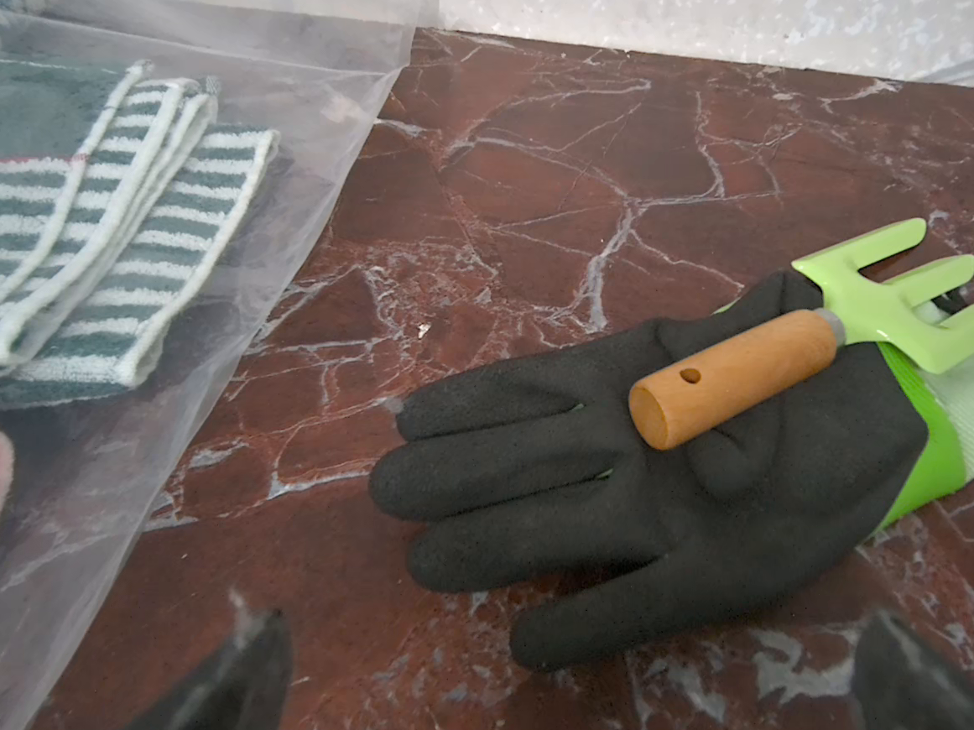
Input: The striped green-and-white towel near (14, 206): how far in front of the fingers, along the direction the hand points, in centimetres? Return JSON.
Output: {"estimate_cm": 15.7}
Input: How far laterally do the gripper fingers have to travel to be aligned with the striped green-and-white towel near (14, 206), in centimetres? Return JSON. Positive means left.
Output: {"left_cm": 22.7}
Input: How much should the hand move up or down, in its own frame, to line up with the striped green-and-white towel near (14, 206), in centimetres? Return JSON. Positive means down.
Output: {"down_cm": -2.1}
